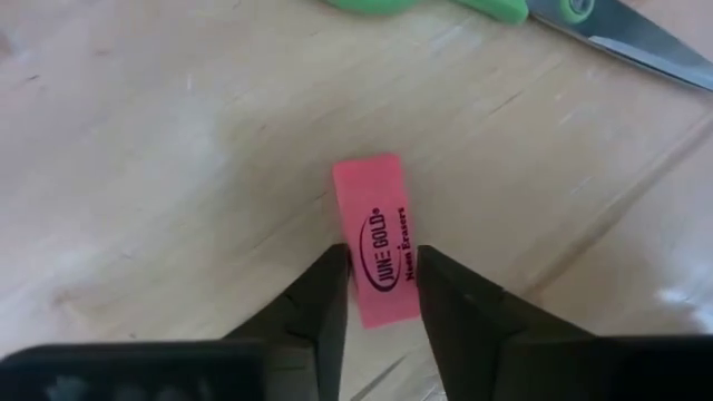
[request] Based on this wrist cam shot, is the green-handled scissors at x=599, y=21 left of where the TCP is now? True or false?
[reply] false
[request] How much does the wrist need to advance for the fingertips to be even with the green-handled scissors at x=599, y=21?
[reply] about 0.025 meters
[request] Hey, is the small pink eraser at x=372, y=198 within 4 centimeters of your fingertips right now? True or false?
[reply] true
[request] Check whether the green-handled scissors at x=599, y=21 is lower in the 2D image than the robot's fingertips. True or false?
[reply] false
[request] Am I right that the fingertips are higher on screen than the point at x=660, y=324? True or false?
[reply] true
